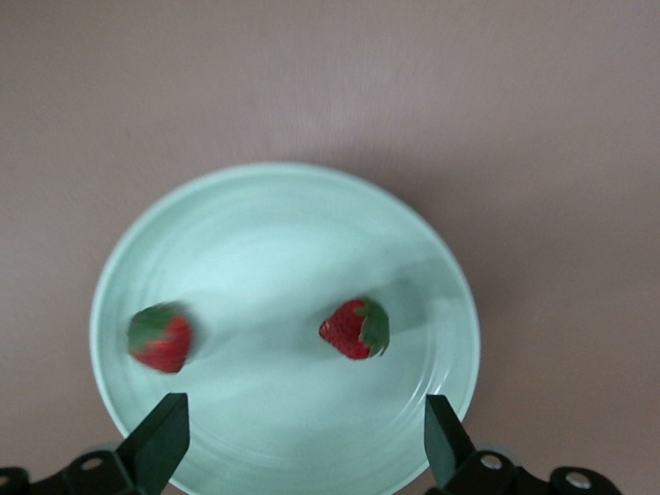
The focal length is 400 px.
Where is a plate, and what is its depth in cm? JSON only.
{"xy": [277, 206], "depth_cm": 20.3}
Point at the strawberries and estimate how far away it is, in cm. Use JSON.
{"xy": [356, 327], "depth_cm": 19.7}
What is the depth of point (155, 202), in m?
0.212
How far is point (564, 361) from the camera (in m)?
0.230
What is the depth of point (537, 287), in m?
0.220
